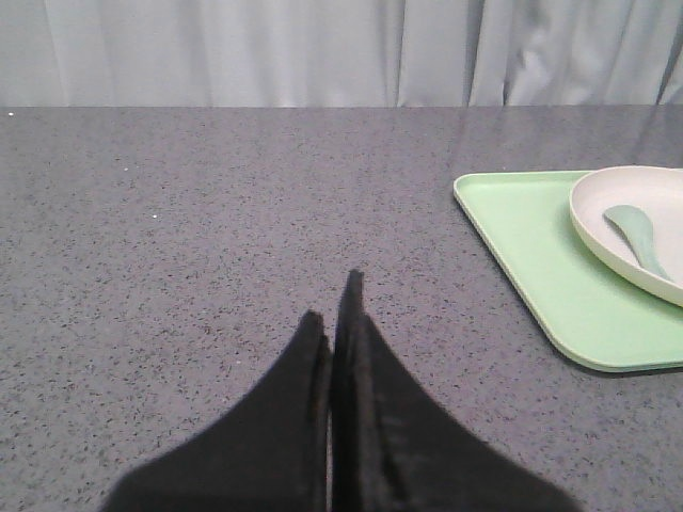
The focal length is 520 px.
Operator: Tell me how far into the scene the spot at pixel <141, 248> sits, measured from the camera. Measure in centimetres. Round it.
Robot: About 44 centimeters.
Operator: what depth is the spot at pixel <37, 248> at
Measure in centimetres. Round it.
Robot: About 43 centimeters.
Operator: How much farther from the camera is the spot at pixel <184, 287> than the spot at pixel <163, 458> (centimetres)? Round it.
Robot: About 34 centimeters.
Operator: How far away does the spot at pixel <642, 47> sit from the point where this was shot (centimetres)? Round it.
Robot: About 77 centimeters.
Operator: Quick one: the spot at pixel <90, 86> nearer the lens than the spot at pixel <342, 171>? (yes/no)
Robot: No.
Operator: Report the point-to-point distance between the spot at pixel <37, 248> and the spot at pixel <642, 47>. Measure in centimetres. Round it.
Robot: About 81 centimeters.
